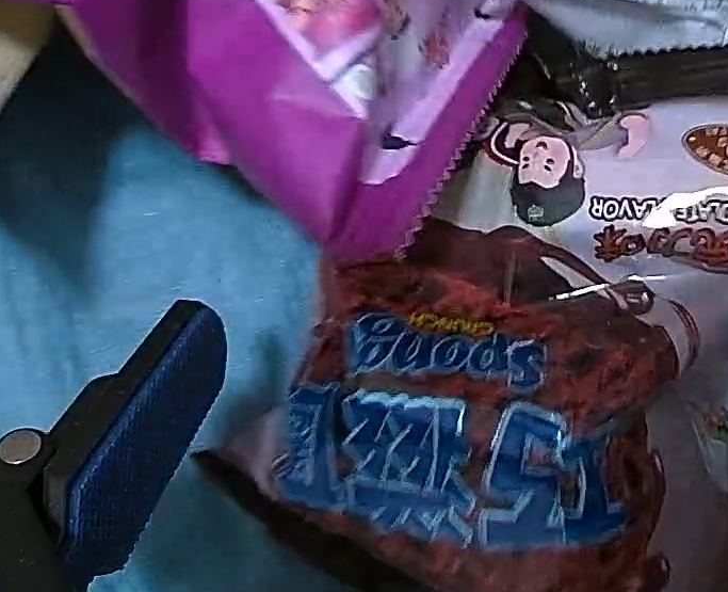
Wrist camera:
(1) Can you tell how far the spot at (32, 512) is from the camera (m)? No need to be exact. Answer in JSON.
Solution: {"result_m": 0.07}
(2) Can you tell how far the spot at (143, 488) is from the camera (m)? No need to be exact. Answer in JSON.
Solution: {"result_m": 0.09}
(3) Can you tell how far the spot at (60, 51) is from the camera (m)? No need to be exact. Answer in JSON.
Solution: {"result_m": 0.17}
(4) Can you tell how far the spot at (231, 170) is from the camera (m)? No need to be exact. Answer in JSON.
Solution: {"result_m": 0.17}
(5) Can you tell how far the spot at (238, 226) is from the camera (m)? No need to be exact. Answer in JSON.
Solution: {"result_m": 0.17}
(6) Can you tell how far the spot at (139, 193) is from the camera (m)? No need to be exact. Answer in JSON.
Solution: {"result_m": 0.17}
